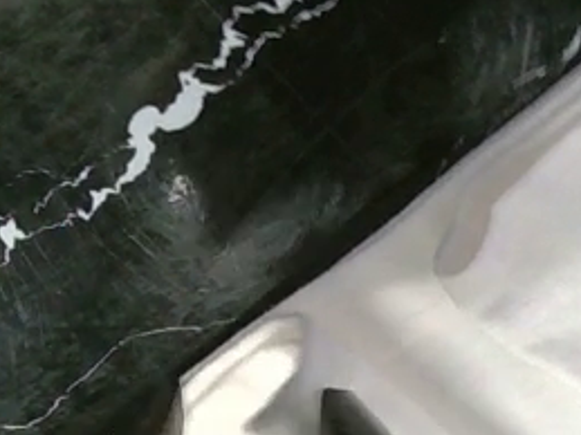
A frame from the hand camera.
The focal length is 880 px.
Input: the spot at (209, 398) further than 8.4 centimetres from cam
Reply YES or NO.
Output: YES
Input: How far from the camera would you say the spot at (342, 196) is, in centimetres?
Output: 16 centimetres
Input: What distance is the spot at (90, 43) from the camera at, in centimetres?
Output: 15 centimetres
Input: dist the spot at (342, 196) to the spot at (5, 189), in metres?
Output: 0.06 metres
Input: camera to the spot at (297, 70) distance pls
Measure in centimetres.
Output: 15 centimetres
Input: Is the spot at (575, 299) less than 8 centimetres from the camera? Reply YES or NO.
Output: NO
